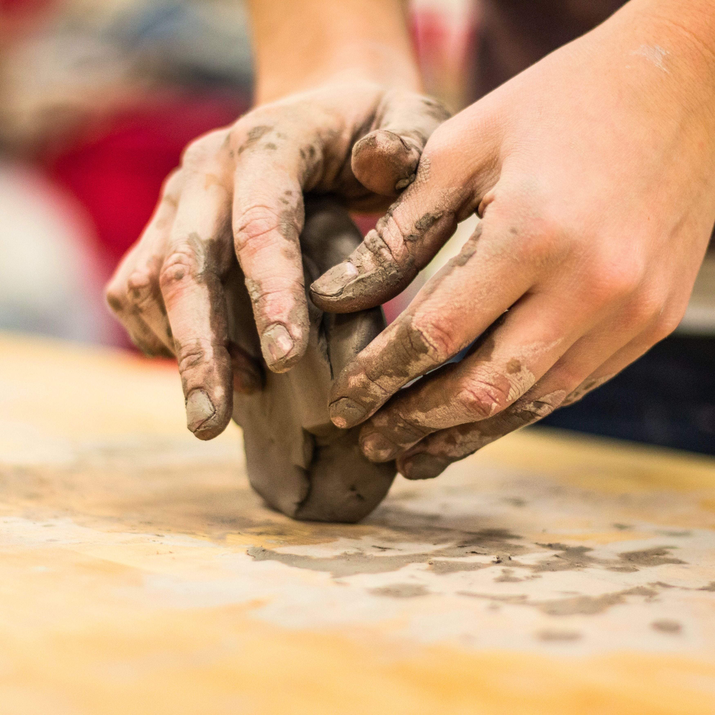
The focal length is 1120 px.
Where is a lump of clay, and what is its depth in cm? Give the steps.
Location: (300, 395)
Opposite edges: (309, 201), (309, 518)
Size in the image = 518 − 201 = 317 px
Physical size ≈ 11.0 cm
Distance = focal length × physical size / size in the image = 1120 × 11.0 / 317 = 38.9 cm
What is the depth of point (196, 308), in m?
0.371
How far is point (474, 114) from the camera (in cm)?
35.3
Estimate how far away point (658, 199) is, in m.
0.347
